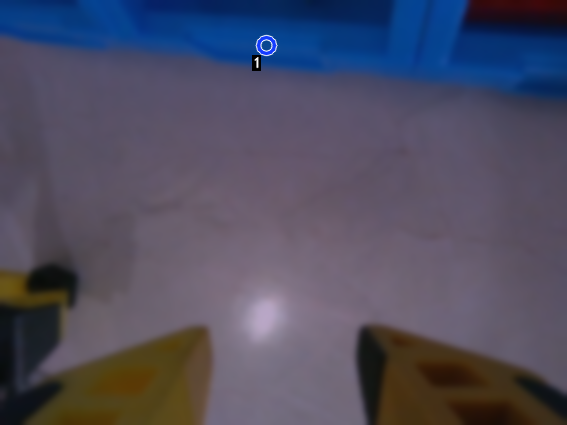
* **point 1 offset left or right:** Left: 0.3 in
